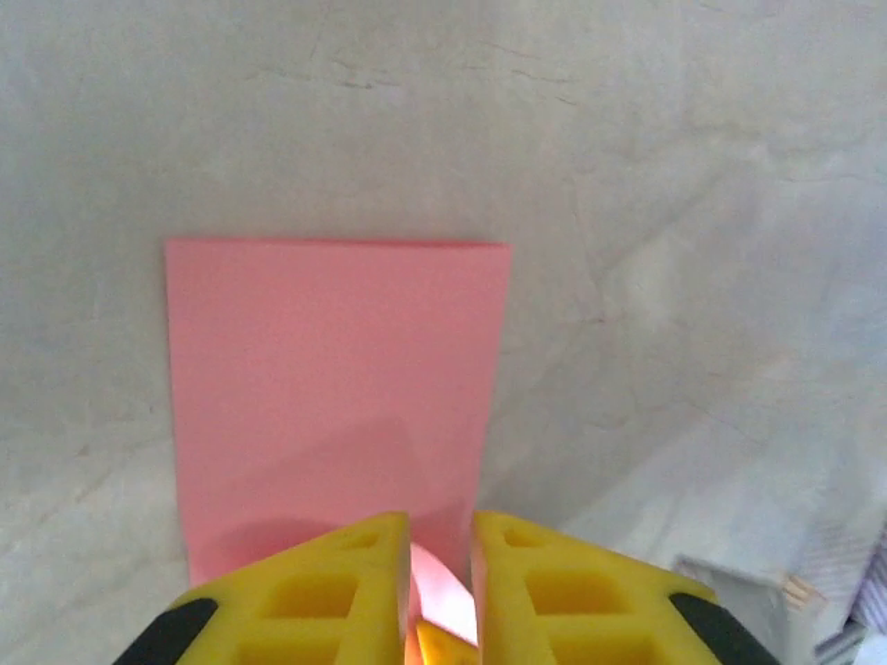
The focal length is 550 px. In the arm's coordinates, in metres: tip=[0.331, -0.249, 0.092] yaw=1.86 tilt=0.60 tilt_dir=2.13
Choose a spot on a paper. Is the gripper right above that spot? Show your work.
Paper: pixel (334, 363)
Going straight down, the gripper lands at: (291, 395)
Error right in the picture ~ 0.013 m
Error up in the picture ~ 0.006 m
Picture right, in the arm's axes = (cos(yaw), sin(yaw)) = (cos(1.86), sin(1.86)) = (-0.285, 0.958)
Picture up, in the arm's axes = (-sin(yaw), cos(yaw)) = (-0.958, -0.285)
Move = error right * picture right + error up * picture up = 0.013 * (-0.285, 0.958) + 0.006 * (-0.958, -0.285) = (-0.009, 0.011) m
Goal = tip + move = (0.331, -0.249) + (-0.009, 0.011) = (0.322, -0.238) m
Length of the move = sqrt((-0.009)**2 + 0.011**2) = 0.014 m
Lined up (within 0.02 m)? 0.014 < 0.02, so yes
